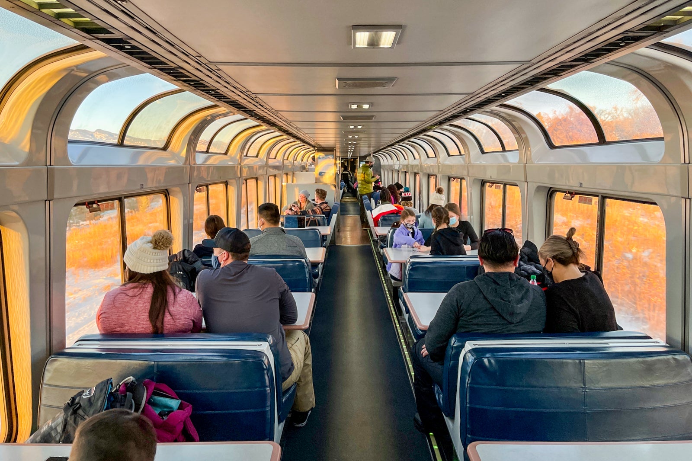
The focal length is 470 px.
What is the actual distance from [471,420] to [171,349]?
1.50 metres

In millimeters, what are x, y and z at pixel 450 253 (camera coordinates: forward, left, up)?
(5020, -1122, -245)

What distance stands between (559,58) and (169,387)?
2.51 meters

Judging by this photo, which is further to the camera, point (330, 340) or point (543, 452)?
point (330, 340)

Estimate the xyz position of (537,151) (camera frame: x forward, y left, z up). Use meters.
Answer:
(5.09, -2.10, 0.87)

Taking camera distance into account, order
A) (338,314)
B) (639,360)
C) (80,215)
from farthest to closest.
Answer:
(338,314) → (80,215) → (639,360)

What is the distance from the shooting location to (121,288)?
2613 mm

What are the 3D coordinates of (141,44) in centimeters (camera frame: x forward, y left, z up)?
(207, 91, 83)

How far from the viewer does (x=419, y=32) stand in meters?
2.02

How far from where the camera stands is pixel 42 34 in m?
2.31

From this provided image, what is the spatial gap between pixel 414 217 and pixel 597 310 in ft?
10.7

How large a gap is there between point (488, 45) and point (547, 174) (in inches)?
109

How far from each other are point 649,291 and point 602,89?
161 centimetres

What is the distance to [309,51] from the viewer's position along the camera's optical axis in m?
2.34

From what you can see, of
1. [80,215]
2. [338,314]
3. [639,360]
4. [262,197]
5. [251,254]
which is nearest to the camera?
[639,360]

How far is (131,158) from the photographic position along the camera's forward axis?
4.12 m

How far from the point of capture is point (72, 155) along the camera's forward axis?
309 cm

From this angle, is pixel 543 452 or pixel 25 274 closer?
pixel 543 452

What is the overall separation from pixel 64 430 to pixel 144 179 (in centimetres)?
273

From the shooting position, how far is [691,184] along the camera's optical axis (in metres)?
2.56

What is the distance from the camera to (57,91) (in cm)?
268

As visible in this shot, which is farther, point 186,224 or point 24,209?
point 186,224

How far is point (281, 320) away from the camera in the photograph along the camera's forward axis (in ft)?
10.3
